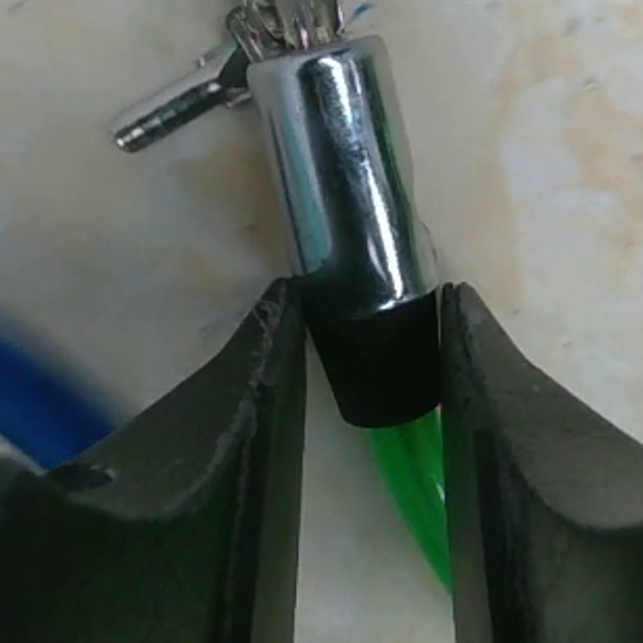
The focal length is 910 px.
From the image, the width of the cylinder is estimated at 0.7 inches.
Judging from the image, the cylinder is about 2.2 inches long.
